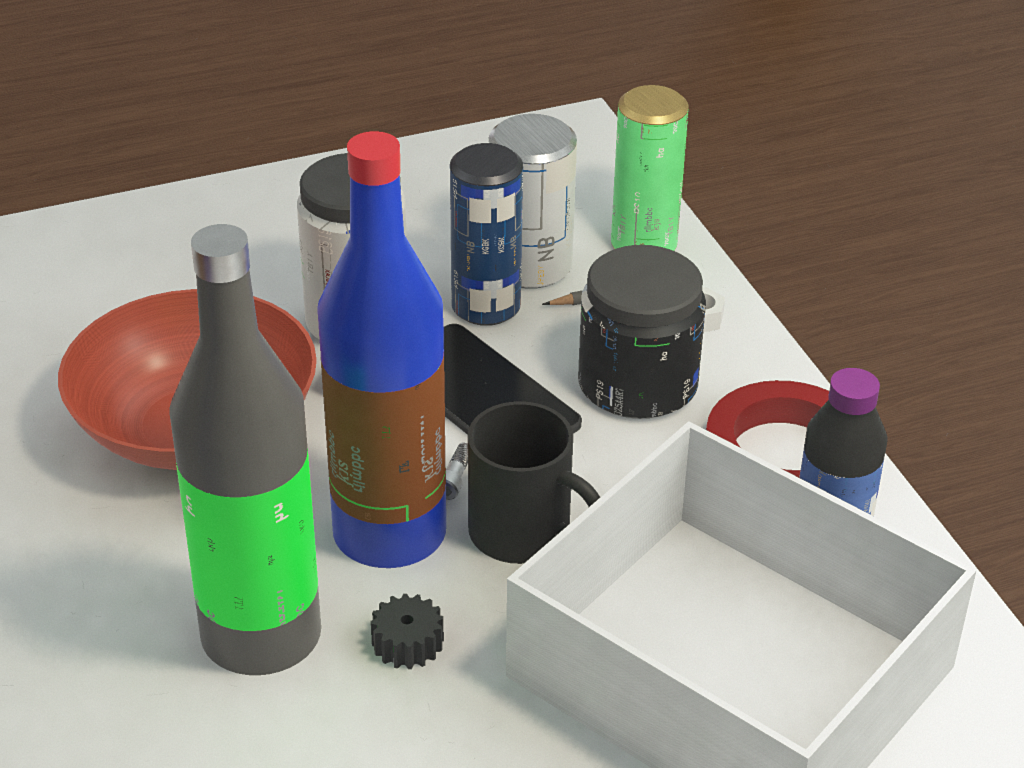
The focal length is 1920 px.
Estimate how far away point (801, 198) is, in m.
3.092
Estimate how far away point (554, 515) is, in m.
1.241
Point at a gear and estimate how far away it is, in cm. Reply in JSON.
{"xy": [407, 631], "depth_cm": 118.3}
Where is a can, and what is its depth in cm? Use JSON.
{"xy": [543, 193], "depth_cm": 142.7}
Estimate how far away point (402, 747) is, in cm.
113.9
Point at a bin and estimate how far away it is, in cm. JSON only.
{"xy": [734, 616], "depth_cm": 121.9}
